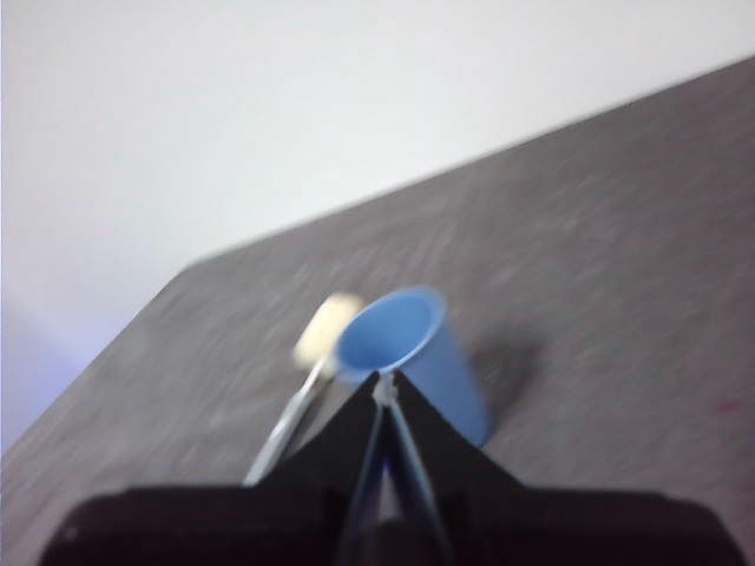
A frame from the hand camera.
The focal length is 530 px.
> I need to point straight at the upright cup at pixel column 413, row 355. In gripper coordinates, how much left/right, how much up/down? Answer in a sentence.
Go 1.6 cm to the right and 7.9 cm down.
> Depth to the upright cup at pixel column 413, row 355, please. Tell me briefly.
Estimated at 30.8 cm.
